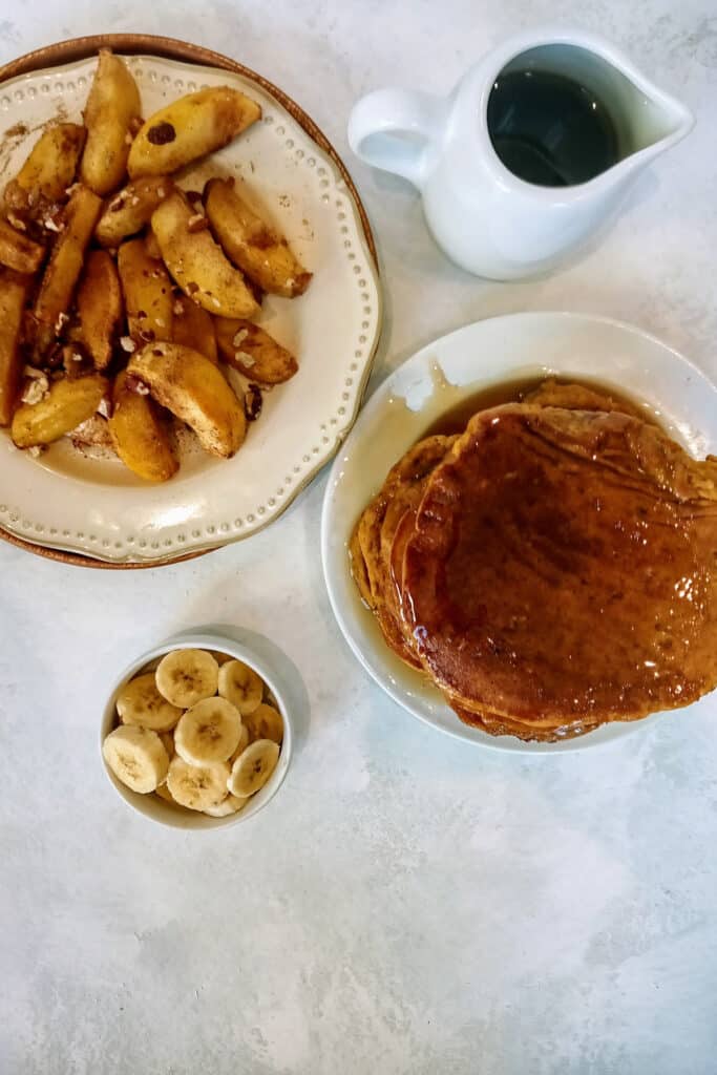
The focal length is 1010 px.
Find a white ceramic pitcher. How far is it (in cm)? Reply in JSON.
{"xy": [478, 174], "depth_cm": 35.5}
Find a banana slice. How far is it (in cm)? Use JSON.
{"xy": [208, 732], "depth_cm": 44.3}
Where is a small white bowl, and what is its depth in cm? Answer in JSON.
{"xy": [153, 800], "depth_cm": 45.7}
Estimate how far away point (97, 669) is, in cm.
48.0
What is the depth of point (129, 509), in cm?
43.0
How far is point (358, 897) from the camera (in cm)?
49.2
